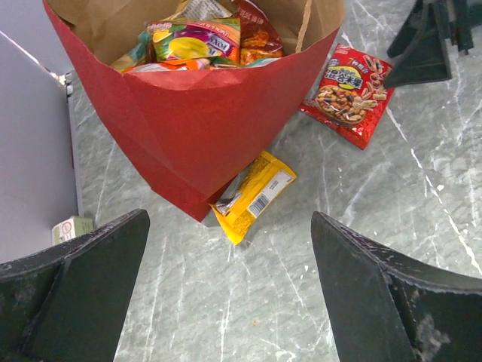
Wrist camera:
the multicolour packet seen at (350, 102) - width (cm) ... 10
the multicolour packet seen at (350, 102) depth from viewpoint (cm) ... 41
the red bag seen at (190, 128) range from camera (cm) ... 24
